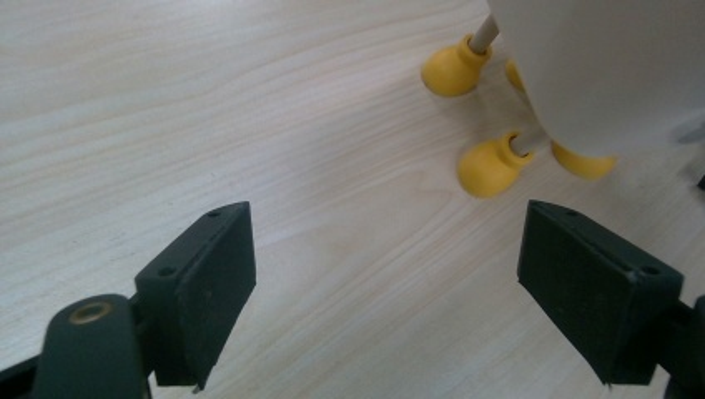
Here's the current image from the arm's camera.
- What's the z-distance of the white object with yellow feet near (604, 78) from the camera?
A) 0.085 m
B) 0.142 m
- B
